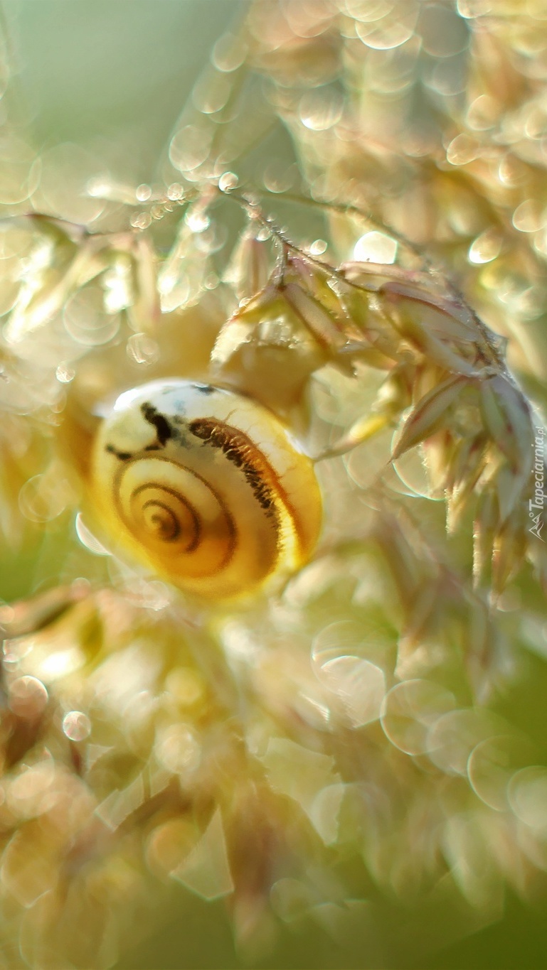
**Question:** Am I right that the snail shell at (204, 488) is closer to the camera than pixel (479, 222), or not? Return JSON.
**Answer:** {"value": true}

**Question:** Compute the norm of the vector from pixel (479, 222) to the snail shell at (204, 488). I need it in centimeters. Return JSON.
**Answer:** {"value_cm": 3.1}

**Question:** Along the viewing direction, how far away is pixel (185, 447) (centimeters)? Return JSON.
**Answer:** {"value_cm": 6.0}

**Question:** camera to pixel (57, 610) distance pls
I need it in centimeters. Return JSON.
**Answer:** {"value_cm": 6.9}

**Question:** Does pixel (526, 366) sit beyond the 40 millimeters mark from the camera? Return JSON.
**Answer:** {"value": true}

